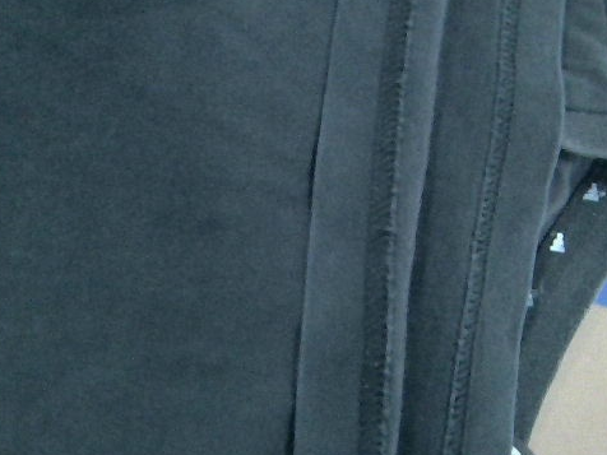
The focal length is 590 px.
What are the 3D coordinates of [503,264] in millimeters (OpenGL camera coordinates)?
(59, -11, -174)

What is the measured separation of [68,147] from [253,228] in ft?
0.168

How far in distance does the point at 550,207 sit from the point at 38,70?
0.150m

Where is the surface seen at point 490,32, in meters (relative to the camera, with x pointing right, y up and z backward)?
(0.057, 0.060, -0.181)

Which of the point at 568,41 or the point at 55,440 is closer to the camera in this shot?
the point at 55,440

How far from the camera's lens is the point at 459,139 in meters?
0.178

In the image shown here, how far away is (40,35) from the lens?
0.151 m

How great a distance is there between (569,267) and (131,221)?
131 mm

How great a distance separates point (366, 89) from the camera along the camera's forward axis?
0.564ft

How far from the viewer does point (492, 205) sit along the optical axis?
0.178 metres

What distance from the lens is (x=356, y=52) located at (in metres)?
0.172

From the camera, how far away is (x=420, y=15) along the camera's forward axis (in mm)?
178

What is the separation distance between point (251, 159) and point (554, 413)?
4.79 inches

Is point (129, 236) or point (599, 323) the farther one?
point (599, 323)

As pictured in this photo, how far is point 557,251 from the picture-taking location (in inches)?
7.19

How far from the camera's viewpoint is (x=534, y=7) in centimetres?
18.0

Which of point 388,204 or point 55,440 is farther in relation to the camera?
point 388,204

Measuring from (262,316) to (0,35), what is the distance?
9.8 cm

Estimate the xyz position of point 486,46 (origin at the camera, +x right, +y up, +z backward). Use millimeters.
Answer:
(56, 55, -181)

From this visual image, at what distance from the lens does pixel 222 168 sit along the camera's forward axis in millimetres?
159

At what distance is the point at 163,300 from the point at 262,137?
0.051 m
